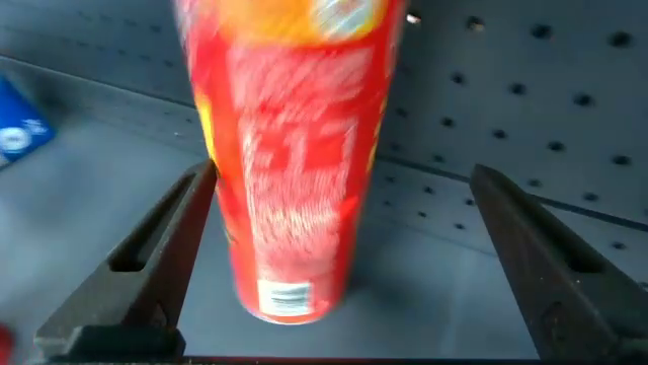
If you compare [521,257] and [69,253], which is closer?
[521,257]

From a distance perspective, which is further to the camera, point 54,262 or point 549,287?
point 54,262

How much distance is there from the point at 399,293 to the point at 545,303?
5.14 inches

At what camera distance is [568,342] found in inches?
2.86

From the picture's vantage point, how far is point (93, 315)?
64 mm

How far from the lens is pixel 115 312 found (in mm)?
64

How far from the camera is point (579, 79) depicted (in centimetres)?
13.0

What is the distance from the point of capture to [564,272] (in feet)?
0.245

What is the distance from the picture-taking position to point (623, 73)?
0.122 m

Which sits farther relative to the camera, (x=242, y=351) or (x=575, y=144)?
(x=242, y=351)

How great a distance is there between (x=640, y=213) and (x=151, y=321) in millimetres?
202

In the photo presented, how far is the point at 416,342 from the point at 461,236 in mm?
73

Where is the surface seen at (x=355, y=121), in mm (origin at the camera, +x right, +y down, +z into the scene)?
(12, -21, 116)

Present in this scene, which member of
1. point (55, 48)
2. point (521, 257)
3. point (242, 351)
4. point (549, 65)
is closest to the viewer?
point (521, 257)

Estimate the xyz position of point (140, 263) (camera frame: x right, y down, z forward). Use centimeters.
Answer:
(-4.3, 1.9, 7.9)

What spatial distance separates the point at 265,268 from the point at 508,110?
0.133 meters

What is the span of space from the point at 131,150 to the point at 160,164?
0.158 ft

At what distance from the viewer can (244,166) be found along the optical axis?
0.120 m

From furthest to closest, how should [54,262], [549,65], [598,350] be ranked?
[54,262]
[549,65]
[598,350]

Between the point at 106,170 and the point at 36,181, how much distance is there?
0.219ft

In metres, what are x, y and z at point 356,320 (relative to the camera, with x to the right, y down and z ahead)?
(0.021, 0.081, 0.195)

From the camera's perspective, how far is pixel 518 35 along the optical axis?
0.425 ft

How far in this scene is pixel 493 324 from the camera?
18.7cm
